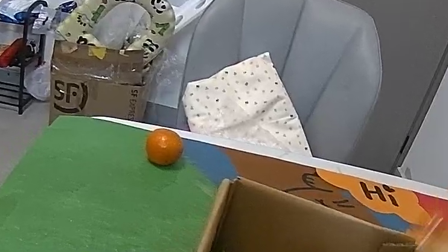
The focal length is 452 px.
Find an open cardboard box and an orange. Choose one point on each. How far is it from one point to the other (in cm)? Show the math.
Open cardboard box: at (307, 234), depth ≈ 33.2 cm
Orange: at (164, 147), depth ≈ 48.8 cm
Offset in the image plane ≈ 16.3 cm
Depth offset = 48.8 - 33.2 = 15.6 cm
Straight-line distance = √(offset in the image plane² + depth offset²) = √(16.3² + 15.6²) = 22.6 cm
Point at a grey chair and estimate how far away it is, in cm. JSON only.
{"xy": [295, 53], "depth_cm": 110.2}
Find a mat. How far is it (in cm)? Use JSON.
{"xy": [84, 198], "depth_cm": 41.3}
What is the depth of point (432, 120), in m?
2.039
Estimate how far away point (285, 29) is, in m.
1.081
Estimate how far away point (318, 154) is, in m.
1.121
